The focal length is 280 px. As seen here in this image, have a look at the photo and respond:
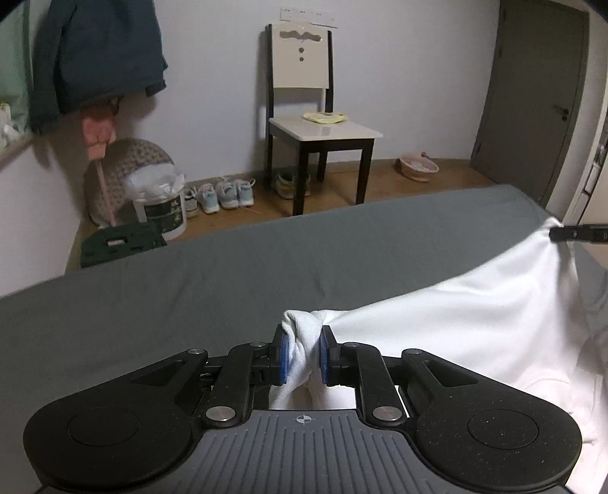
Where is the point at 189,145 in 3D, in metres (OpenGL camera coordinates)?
(-0.538, 0.570, -1.221)

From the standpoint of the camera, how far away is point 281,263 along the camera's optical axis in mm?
261

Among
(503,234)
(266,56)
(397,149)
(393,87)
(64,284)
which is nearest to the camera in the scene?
(64,284)

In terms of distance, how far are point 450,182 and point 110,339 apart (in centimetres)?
192.1

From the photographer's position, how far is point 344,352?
0.098m

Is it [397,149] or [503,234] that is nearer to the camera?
[503,234]

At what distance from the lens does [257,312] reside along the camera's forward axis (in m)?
0.220

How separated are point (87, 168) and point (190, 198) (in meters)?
0.512

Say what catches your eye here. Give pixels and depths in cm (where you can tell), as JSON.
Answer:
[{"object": "chair", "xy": [323, 131]}, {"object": "white garment", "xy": [475, 315]}, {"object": "grey bed", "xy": [190, 296], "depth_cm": 22.6}, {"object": "bucket", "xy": [159, 205]}]

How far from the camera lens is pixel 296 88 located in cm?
117.0

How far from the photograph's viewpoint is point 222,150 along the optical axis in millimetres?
1318

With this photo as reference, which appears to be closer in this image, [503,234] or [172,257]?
[172,257]

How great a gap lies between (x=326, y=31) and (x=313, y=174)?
788 millimetres

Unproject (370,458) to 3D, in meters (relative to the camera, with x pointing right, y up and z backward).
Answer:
(0.013, -0.037, -0.045)

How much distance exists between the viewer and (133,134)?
1058 mm

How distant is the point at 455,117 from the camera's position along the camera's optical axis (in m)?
1.836

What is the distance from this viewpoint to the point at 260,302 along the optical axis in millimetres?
227

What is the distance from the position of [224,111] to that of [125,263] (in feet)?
3.955
